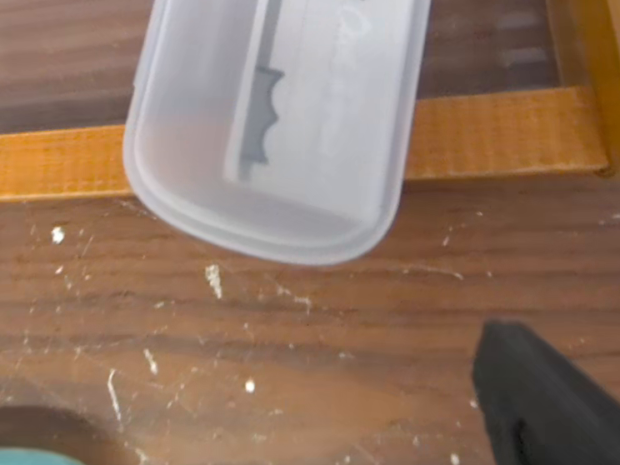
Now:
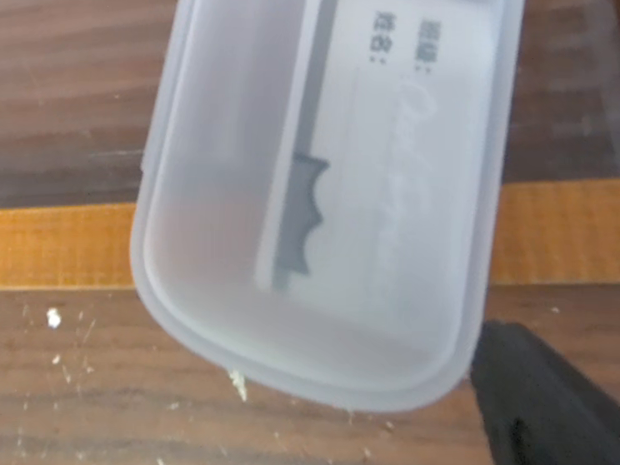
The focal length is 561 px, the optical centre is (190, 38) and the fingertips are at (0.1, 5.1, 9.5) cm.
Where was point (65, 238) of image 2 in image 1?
[69, 154]
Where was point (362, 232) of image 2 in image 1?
[309, 127]
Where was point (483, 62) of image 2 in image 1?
out of view
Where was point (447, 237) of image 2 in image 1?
[375, 127]
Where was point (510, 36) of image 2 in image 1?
out of view
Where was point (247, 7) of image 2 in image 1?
out of view
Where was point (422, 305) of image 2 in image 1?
[354, 182]
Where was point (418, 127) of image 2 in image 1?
[355, 43]
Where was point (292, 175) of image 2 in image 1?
[254, 85]
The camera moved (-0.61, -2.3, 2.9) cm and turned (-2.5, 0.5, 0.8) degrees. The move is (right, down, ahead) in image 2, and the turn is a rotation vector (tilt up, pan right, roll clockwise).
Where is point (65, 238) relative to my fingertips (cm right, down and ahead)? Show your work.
Same point in image 1: (69, 154)
Lens distortion: small
Corrected for the turn = (69, 154) rotated by (2.5, -0.5, -0.8) degrees = (66, 131)
Shift in y = 131 - 238 = -107 px
Pixels from centre = 131 - 38 = 93 px
Depth = (focal length × move down - pixels from centre × move ahead) / shift = (561 × (-2.3) - 93 × 2.9) / (-107) = (-1290.3 - 269.7) / (-107) = -1560 / (-107) = 14.6 cm
Right of the camera ≈ -3.3 cm
Down from the camera ≈ 4.9 cm
From the fingertips = (right, down, depth) - fingertips = (-3.3, 4.9, 14.6) - (0.1, 5.1, 9.5) = (-3.4, -0.2, 5.1) cm
Between the fingers? no
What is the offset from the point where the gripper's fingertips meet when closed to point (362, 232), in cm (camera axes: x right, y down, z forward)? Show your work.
Same point in image 1: (309, 127)
Lens distortion: small
Corrected for the turn = (309, 127) rotated by (2.5, -0.5, -0.8) degrees = (304, 100)
Shift in y = 100 - 232 = -132 px
Pixels from centre = 100 - 38 = 62 px
Depth = (focal length × move down - pixels from centre × move ahead) / shift = (561 × (-2.3) - 62 × 2.9) / (-132) = (-1290.3 - 179.8) / (-132) = -1470.1 / (-132) = 11.1 cm
Right of the camera ≈ 3.4 cm
Down from the camera ≈ 3.6 cm
From the fingertips = (right, down, depth) - fingertips = (3.4, 3.6, 11.1) - (0.1, 5.1, 9.5) = (3.3, -1.5, 1.6) cm
Between the fingers? no
